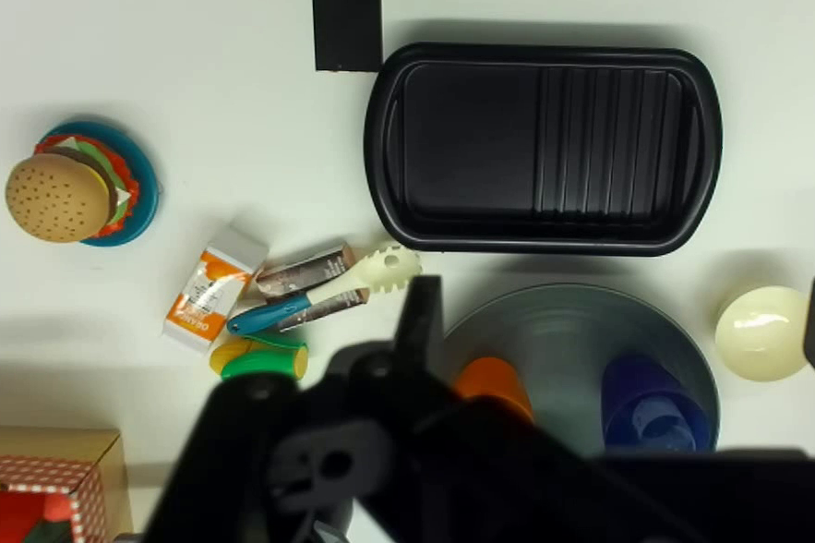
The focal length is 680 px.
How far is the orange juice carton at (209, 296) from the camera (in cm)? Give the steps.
Actual size ≈ 9.3 cm
Edge pixels: (183, 343), (245, 235)
Apparent size = √((245 - 183)² + (343 - 235)²) = 125 px
Distance = focal length · actual size / apparent size = 680 · 9.3 / 125 = 50.6 cm
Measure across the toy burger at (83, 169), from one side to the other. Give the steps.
Actual size ≈ 9.1 cm
Edge pixels: (77, 241), (88, 122)
Apparent size = √((88 - 77)² + (241 - 122)²) = 120 px
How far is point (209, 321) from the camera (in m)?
0.507
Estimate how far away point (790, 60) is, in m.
0.497
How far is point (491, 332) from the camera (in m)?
0.555
